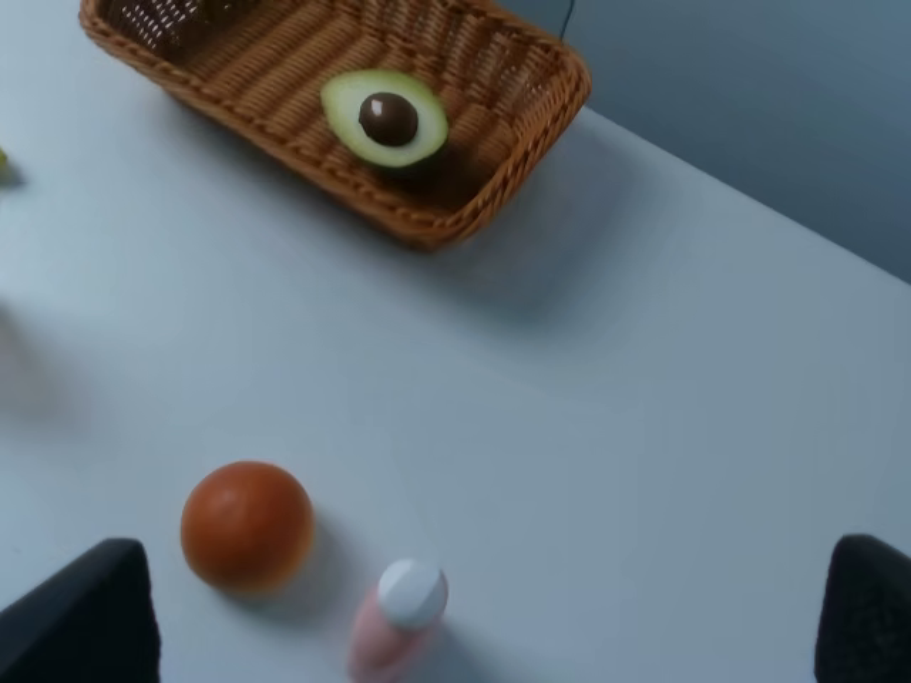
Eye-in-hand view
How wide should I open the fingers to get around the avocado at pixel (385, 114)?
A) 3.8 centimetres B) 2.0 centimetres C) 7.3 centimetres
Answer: C)
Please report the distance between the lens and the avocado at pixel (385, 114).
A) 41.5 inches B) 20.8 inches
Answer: B)
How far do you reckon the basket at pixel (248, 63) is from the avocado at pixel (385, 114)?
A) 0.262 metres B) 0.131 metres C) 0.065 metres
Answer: B)
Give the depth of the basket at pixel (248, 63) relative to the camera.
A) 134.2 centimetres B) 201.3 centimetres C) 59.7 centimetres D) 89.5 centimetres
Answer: C)
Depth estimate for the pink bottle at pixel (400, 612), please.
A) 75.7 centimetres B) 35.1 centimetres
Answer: B)
